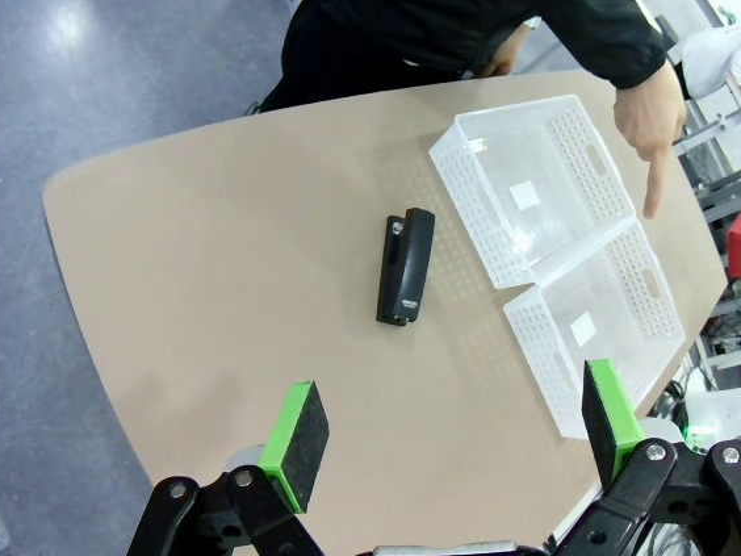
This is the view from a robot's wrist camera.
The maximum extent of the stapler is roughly 11.6 cm.
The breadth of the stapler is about 4.8 cm.
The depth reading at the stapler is 46.1 cm.
